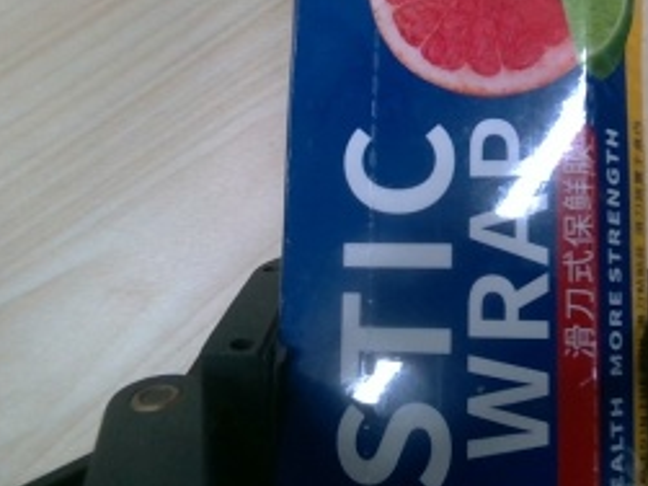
### Need depth of the spot at (86,236) from the camera. Roughly is fine. Use a full sentence.
The z-distance from the camera to the spot at (86,236) is 18 cm.

### Is the spot at (60,205) nearer the camera than the spot at (391,143) is?
no

### The spot at (396,37) nearer to the lens than the spot at (3,192)?
yes

### In the actual world, the spot at (460,117) is how far from the spot at (60,205)? Roughly is fine. Use a full sentence.
The direct distance between the spot at (460,117) and the spot at (60,205) works out to 14 cm.

